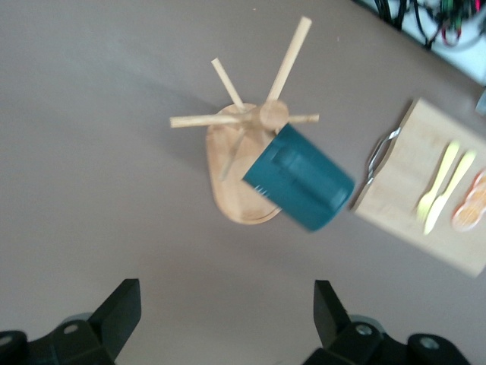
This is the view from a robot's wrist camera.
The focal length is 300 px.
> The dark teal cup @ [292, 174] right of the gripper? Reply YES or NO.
YES
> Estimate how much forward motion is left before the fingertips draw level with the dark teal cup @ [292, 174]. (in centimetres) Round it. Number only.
12
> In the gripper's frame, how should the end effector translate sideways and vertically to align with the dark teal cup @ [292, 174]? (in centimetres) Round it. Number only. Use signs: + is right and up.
5, 6
